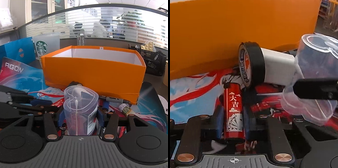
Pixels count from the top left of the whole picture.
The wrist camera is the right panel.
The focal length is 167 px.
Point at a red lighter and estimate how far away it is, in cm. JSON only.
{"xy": [234, 110], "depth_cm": 12.7}
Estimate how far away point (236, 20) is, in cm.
20.1
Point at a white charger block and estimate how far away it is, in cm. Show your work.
Pixel: (277, 66)
Edge pixels: (274, 84), (279, 52)
Size in pixels = √((279 - 274)² + (84 - 52)²) = 32 px
Physical size ≈ 4.0 cm
Distance from the camera = focal length · physical size / size in pixels = 167 · 4.0 / 32 = 20.9 cm
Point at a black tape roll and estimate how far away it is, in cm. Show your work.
Pixel: (251, 64)
Edge pixels: (250, 41), (253, 86)
Size in pixels = √((253 - 250)² + (86 - 41)²) = 45 px
Physical size ≈ 5.1 cm
Distance from the camera = focal length · physical size / size in pixels = 167 · 5.1 / 45 = 18.9 cm
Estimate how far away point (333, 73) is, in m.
0.126
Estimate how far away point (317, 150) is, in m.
0.060
